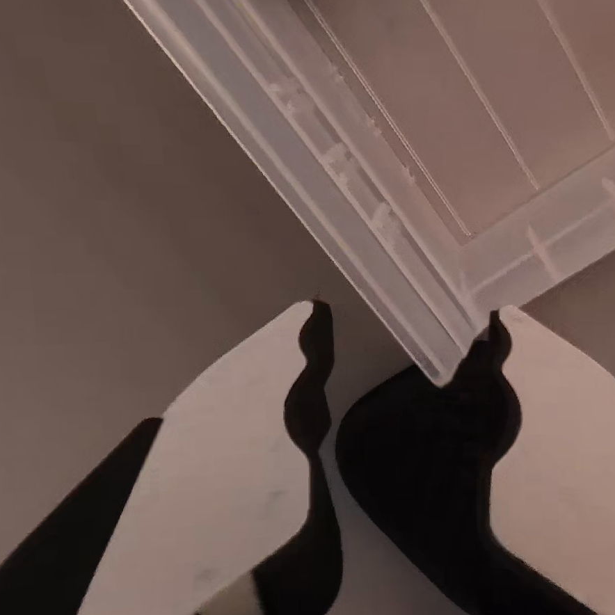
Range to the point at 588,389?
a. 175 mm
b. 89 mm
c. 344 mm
b.
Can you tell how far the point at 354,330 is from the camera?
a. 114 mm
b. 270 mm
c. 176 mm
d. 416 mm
b.
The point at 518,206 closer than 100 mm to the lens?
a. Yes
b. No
b.
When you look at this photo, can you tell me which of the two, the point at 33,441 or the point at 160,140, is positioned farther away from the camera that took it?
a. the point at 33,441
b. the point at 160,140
a.
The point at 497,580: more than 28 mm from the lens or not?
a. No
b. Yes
b.
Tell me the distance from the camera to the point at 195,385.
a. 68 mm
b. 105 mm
b.
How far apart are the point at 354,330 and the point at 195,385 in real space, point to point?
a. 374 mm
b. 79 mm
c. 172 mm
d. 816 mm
c.
